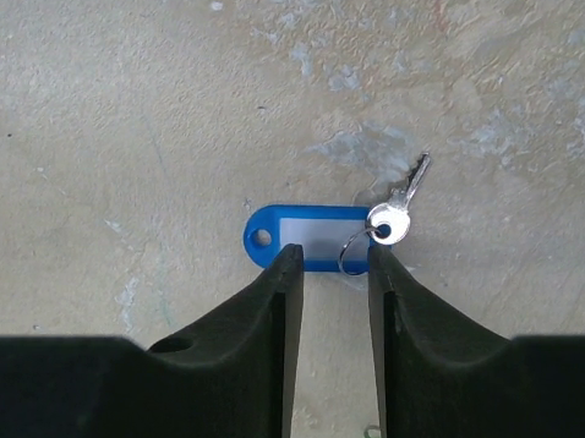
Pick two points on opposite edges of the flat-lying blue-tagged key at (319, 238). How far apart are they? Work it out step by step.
Actual size ≈ 4.2 cm
Edge pixels: (244, 234), (369, 241)
Size in pixels = √((369 - 244)² + (241 - 234)²) = 125 px
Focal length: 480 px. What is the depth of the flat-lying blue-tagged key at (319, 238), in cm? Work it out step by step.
Depth = focal length · actual size / size in pixels = 480 · 4.2 / 125 = 16.1 cm
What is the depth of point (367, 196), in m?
0.16
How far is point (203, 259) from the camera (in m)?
0.16
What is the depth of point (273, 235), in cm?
16.0
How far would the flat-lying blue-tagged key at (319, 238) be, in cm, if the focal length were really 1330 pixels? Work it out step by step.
Depth = focal length · actual size / size in pixels = 1330 · 4.2 / 125 = 44.7 cm
